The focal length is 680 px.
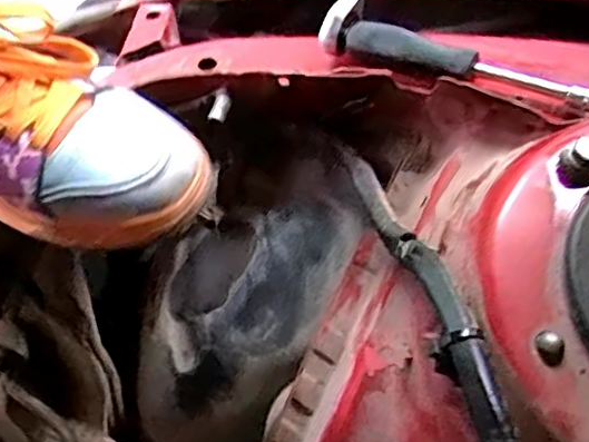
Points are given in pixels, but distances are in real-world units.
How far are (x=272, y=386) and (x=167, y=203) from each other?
18.3 cm

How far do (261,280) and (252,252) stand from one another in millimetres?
23

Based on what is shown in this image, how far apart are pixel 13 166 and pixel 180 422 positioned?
0.273m

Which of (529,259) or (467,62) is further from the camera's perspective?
(467,62)

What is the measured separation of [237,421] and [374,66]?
288 mm

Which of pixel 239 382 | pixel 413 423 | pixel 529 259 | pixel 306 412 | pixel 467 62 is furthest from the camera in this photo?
pixel 239 382

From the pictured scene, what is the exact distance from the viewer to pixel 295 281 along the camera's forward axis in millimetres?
474

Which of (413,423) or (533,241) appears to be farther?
(413,423)

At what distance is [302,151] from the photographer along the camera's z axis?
48.8 centimetres

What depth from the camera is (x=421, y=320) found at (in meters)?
0.359

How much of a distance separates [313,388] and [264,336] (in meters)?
0.054

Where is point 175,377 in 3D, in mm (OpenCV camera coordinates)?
(-96, 126, 547)

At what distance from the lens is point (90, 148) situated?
1.403ft

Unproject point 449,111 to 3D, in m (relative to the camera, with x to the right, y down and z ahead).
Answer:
(0.094, -0.066, 0.411)

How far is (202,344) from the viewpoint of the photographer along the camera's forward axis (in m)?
0.524

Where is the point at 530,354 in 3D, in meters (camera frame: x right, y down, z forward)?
(0.100, 0.057, 0.289)

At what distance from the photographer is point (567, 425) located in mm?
278

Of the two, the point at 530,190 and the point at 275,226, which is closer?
the point at 530,190

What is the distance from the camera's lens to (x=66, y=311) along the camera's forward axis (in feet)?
1.720

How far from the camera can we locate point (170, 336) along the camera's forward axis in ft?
1.812

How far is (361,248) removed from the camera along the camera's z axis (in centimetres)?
44.4

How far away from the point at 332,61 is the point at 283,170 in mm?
94

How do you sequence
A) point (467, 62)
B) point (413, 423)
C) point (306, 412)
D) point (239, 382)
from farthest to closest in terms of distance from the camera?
point (239, 382), point (306, 412), point (467, 62), point (413, 423)
